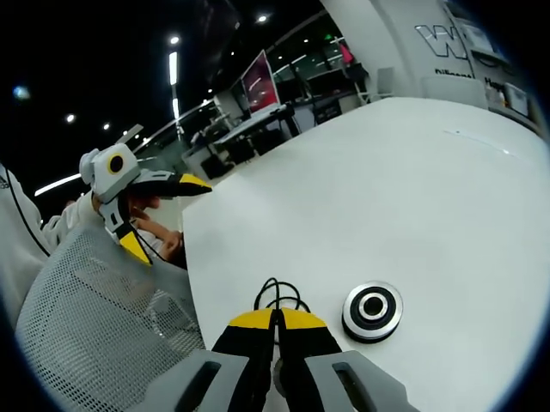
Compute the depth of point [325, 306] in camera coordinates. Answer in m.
0.129

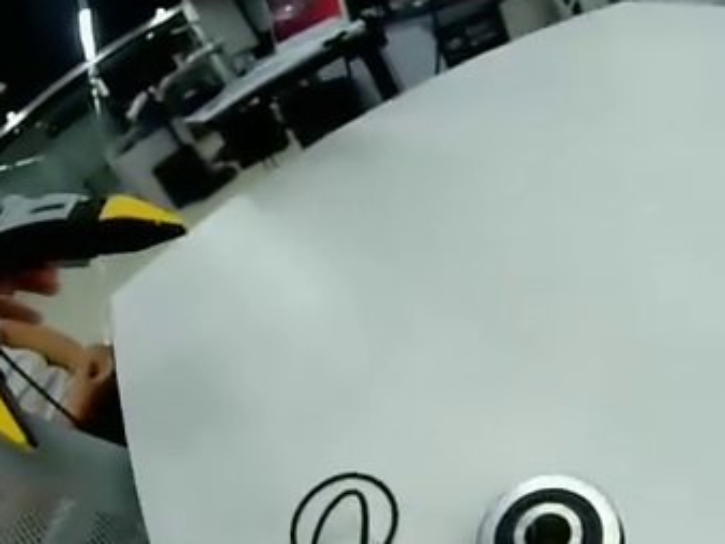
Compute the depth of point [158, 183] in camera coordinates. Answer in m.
3.253

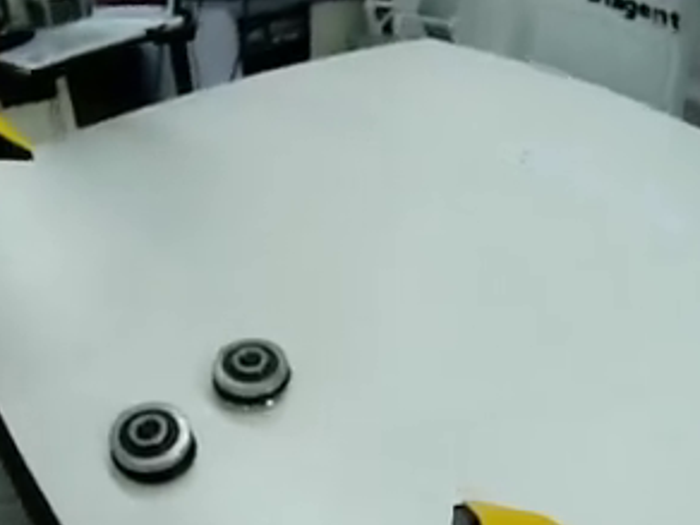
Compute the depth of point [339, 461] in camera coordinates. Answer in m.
0.245

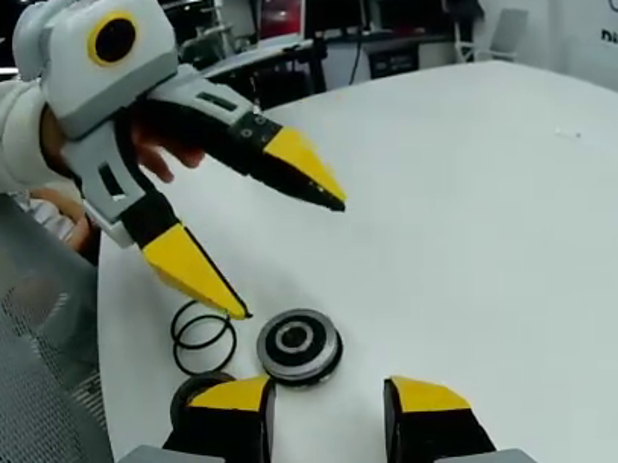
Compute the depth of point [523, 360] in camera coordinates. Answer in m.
0.129

